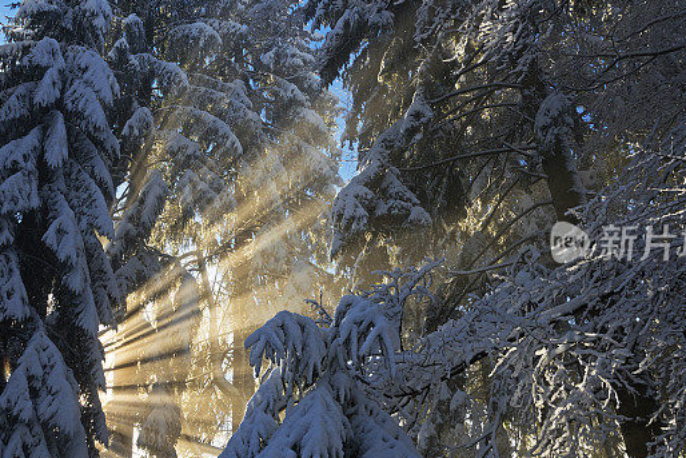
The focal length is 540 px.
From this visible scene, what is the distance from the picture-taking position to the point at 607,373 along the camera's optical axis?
11.5ft

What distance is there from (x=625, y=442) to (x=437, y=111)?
4.58 meters

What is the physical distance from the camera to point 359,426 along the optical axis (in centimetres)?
281

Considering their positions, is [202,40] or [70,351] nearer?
[70,351]

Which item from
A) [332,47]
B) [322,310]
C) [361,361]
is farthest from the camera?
[332,47]

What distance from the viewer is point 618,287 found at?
368cm

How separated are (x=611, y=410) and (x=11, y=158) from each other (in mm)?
9611

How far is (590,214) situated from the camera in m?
4.26

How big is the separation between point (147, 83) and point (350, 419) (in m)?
12.3

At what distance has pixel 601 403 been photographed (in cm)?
361

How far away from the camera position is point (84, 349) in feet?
31.0

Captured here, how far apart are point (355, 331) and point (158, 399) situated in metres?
8.68

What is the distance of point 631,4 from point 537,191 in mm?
5219

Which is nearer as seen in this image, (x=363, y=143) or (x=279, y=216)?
(x=363, y=143)

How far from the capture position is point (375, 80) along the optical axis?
366 inches

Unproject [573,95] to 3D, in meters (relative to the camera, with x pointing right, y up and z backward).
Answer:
(2.66, 1.54, -6.48)

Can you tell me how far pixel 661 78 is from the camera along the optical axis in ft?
17.2

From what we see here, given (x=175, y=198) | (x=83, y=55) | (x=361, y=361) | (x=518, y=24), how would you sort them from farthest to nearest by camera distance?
(x=175, y=198)
(x=83, y=55)
(x=518, y=24)
(x=361, y=361)

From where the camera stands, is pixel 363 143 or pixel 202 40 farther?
pixel 202 40

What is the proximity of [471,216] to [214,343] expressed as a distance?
22.5ft

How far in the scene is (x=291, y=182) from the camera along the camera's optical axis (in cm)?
1409

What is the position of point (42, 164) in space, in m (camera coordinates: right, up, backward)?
(-5.70, 1.21, -9.95)

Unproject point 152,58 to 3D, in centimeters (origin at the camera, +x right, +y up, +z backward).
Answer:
(-448, 400, -1254)
